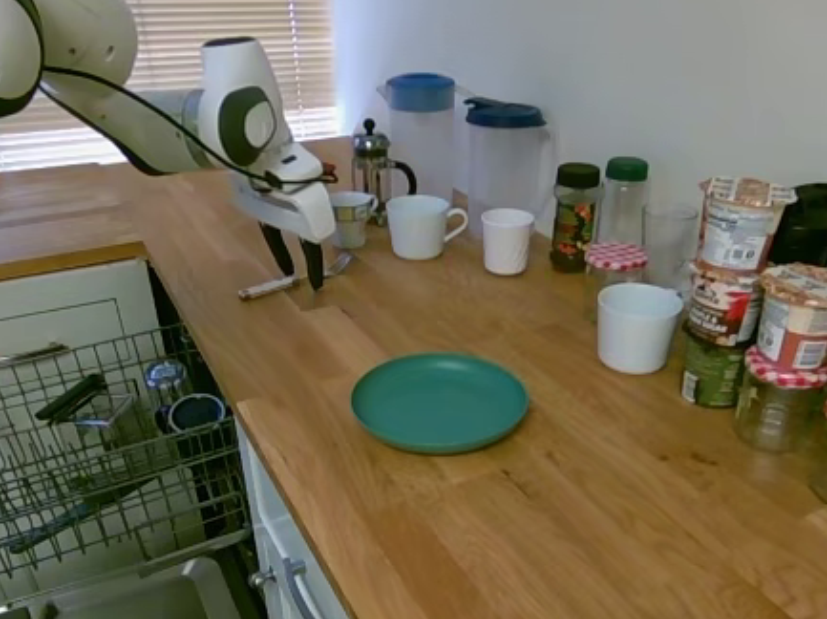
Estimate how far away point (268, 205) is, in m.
1.039
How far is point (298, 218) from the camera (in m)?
0.997
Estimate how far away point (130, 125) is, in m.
0.855
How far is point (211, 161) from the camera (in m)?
0.876
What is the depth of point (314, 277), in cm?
108.3
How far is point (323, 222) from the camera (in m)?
0.992
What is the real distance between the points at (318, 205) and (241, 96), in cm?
16.8
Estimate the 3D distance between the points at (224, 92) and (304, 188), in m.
0.158
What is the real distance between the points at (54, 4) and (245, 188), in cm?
48.2
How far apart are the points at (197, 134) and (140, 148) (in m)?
0.080
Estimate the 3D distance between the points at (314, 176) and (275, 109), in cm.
9.3
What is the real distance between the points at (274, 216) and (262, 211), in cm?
2.9
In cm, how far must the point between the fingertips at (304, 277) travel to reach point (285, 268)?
4.0
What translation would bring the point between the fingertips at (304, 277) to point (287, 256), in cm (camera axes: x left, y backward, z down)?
2.8, -0.9, -3.4
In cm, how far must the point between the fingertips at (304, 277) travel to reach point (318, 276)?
5.8
